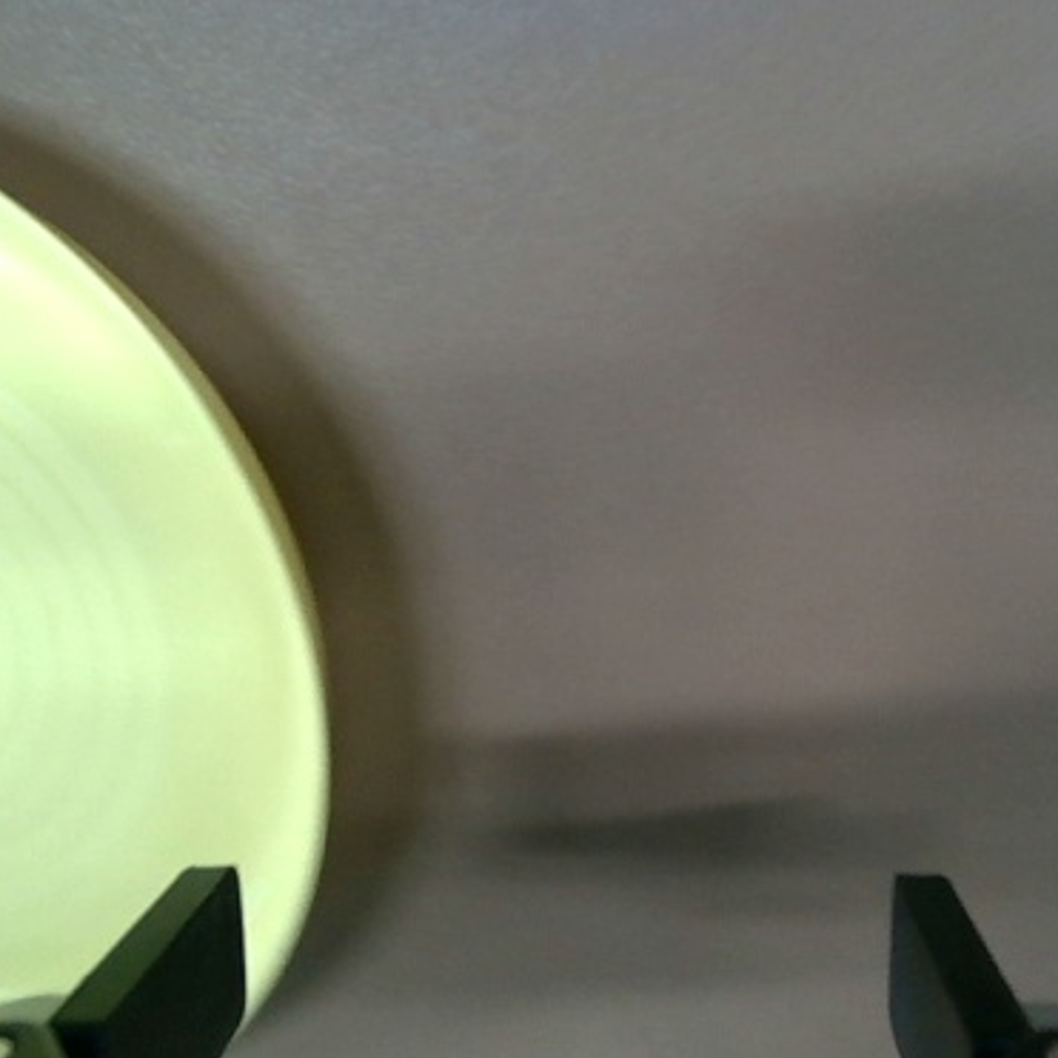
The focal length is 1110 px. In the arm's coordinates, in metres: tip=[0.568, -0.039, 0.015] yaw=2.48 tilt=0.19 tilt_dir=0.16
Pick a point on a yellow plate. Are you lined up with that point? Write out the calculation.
Yellow plate: pixel (27, 674)
Where the gripper would land: (603, 823)
Error right in the image ≈ -0.097 m
Error up in the image ≈ 0.024 m
Image right, in the arm's axes = (cos(yaw), sin(yaw)) = (cos(2.48), sin(2.48)) = (-0.789, 0.614)
Image up, in the arm's axes = (-sin(yaw), cos(yaw)) = (-0.614, -0.789)
Move = error right · image right + error up · image up = -0.097 · (-0.789, 0.614) + 0.024 · (-0.614, -0.789) = (0.062, -0.078) m
Target = tip + move = (0.568, -0.039) + (0.062, -0.078) = (0.630, -0.117) m
Distance to move = √(0.062² + (-0.078)²) = 0.100 m
Lined up (within 0.02 m)? 0.100 ≥ 0.02, so no
